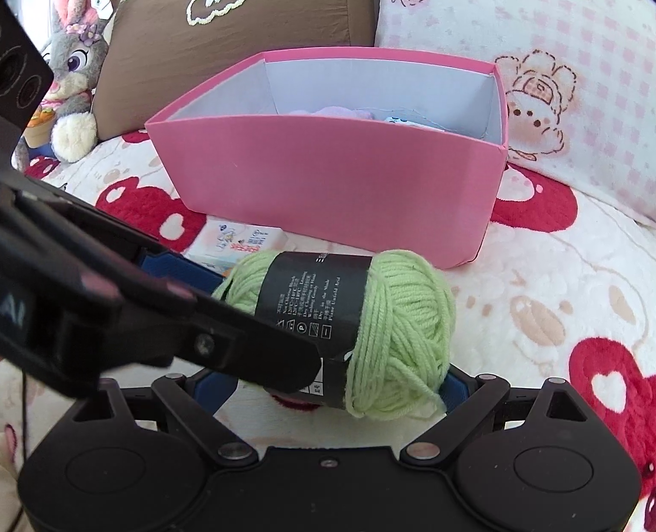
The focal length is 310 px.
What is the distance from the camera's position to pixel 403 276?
0.117 meters

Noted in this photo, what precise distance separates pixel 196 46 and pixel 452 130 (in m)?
0.382

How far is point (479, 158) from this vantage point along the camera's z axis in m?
0.146

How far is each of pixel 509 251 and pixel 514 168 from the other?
0.137 m

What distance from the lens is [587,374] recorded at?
0.151 m

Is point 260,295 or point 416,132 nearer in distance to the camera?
point 260,295

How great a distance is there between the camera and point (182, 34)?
36.0 centimetres

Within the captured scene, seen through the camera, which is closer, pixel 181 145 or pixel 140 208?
pixel 181 145

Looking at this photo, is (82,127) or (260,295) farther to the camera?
(82,127)

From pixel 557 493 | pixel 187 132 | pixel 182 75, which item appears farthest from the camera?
pixel 182 75

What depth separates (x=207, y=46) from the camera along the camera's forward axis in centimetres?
35.6

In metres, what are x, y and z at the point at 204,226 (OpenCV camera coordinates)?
(-0.121, -0.040, 0.297)

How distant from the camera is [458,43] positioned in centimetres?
25.4

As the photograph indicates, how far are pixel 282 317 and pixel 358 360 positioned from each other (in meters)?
0.032

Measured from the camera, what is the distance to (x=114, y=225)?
0.375 feet

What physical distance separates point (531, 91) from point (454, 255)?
0.710 feet

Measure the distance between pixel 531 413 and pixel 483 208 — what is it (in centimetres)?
13.6

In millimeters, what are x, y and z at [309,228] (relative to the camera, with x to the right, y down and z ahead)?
(-14, -30, 253)

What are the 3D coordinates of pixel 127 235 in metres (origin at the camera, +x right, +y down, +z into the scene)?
(-0.088, -0.015, 0.120)

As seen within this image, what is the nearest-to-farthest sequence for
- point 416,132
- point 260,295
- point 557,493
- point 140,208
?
point 557,493 → point 260,295 → point 416,132 → point 140,208

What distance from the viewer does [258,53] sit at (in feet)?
1.084

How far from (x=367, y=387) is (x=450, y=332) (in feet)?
0.123

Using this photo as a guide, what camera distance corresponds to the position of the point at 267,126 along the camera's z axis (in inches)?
7.35
